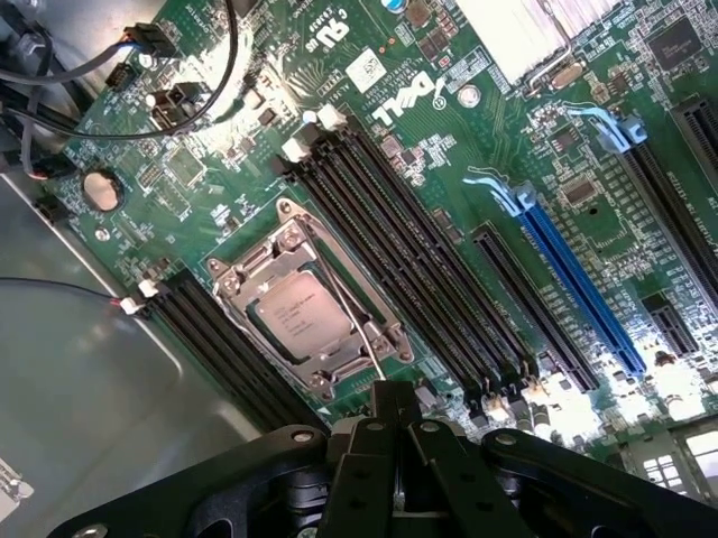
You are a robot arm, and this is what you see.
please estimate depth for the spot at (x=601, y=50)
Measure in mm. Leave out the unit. 152
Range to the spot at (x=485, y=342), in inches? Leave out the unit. 8.2
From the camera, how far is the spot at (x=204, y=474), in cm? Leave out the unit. 8.8
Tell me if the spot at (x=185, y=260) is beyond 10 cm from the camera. Yes
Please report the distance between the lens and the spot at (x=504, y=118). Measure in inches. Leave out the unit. 6.7
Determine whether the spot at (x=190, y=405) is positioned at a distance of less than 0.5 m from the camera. Yes
